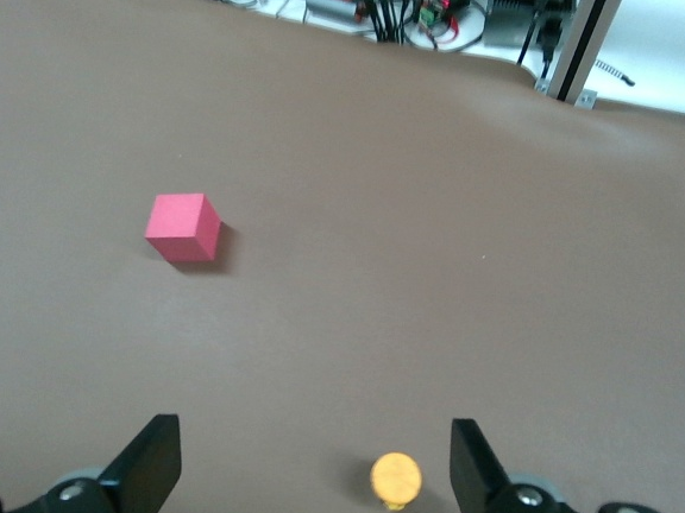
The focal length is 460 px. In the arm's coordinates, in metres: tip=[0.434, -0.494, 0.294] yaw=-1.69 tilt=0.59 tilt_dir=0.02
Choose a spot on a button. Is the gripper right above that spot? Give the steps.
Button: pixel (395, 480)
Where the gripper would land: (367, 488)
Offset right in the image ≈ 0.026 m
Offset up in the image ≈ 0.001 m
Image right, in the arm's axes = (cos(yaw), sin(yaw)) = (cos(-1.69), sin(-1.69)) = (-0.119, -0.993)
Image up, in the arm's axes = (-sin(yaw), cos(yaw)) = (0.993, -0.119)
Move = offset right · image right + offset up · image up = 0.026 · (-0.119, -0.993) + 0.001 · (0.993, -0.119) = (-0.002, -0.026) m
Target = tip + move = (0.434, -0.494) + (-0.002, -0.026) = (0.432, -0.520) m
Length of the move = √((-0.002)² + (-0.026)²) = 0.026 m
Lined up (within 0.02 m)? 0.026 ≥ 0.02, so no
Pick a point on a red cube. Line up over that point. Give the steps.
Red cube: pixel (183, 228)
Where the gripper would land: (367, 488)
Offset right in the image ≈ -0.191 m
Offset up in the image ≈ 0.262 m
Image right, in the arm's axes = (cos(yaw), sin(yaw)) = (cos(-1.69), sin(-1.69)) = (-0.119, -0.993)
Image up, in the arm's axes = (-sin(yaw), cos(yaw)) = (0.993, -0.119)
Move = offset right · image right + offset up · image up = -0.191 · (-0.119, -0.993) + 0.262 · (0.993, -0.119) = (0.283, 0.158) m
Target = tip + move = (0.434, -0.494) + (0.283, 0.158) = (0.717, -0.336) m
Length of the move = √(0.283² + 0.158²) = 0.324 m
Lined up to begin with (within 0.02 m)? 0.324 ≥ 0.02, so no
